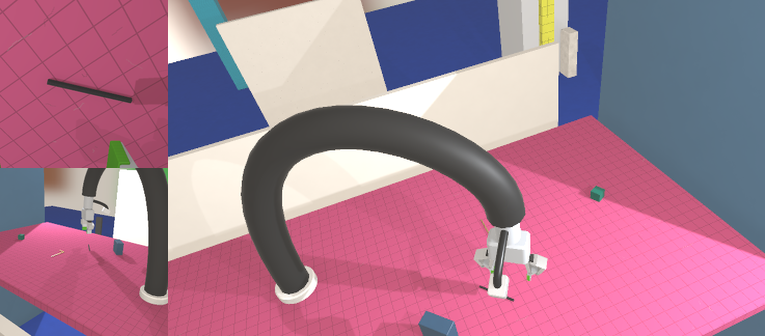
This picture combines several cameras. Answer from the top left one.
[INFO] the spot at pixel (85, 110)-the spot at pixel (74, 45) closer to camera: the spot at pixel (74, 45)
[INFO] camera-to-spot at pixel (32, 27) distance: 0.152 meters
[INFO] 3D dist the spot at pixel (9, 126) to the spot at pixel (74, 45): 0.102 meters
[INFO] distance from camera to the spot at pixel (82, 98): 0.189 meters
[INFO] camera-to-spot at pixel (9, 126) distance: 0.190 meters
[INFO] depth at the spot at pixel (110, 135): 0.213 meters
